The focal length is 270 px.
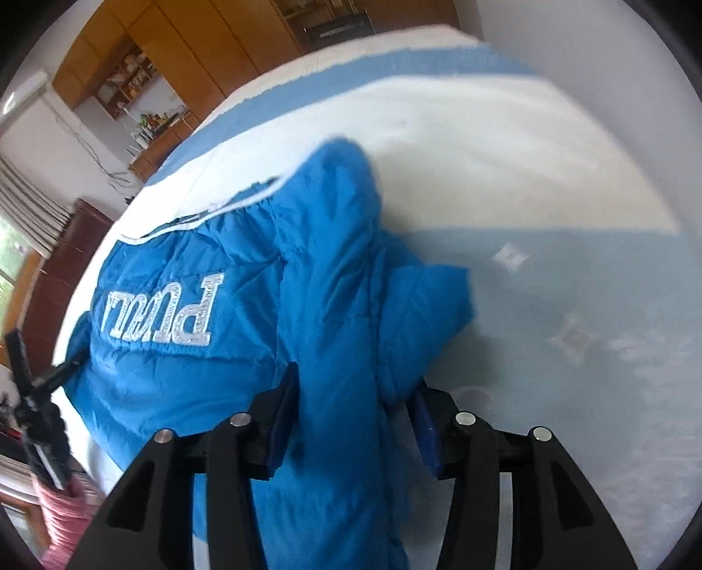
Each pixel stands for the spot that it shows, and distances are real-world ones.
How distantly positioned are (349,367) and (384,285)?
0.145ft

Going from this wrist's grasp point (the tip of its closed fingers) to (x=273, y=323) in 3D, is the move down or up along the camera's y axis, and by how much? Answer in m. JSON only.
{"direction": "up", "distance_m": 0.023}

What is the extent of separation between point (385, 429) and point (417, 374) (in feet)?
0.087

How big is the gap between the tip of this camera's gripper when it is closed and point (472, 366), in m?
0.065

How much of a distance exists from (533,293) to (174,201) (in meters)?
0.543

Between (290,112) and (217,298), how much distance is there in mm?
413

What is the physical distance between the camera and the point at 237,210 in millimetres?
201

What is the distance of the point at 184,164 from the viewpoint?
496 mm

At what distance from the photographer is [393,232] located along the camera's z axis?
190 millimetres

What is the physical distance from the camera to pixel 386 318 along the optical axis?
11.7cm

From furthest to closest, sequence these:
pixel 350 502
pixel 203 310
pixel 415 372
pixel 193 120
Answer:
pixel 193 120, pixel 203 310, pixel 415 372, pixel 350 502

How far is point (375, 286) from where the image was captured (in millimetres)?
124

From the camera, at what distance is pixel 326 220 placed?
5.64 inches

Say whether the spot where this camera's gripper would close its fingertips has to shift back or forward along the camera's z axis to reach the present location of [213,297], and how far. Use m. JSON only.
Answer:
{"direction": "forward", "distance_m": 0.029}

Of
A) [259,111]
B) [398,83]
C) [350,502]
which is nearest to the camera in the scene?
[350,502]

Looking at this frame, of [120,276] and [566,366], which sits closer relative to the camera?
[566,366]

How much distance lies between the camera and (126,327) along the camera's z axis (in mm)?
186

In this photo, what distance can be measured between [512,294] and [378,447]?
0.115 meters

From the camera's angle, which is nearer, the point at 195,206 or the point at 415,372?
the point at 415,372

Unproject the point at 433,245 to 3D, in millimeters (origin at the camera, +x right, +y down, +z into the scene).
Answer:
(56, -36, 174)

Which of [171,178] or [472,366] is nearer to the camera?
[472,366]

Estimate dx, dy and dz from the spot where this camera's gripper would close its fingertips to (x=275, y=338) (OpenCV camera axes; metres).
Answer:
(-0.040, -0.016, 0.004)

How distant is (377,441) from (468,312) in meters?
0.071

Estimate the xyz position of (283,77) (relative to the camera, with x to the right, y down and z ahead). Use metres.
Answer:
(-0.215, -0.701, 0.622)

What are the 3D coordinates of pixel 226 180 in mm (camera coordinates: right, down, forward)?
(-182, -172, 338)

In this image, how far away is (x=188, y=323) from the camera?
155 millimetres

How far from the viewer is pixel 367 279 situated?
125 mm
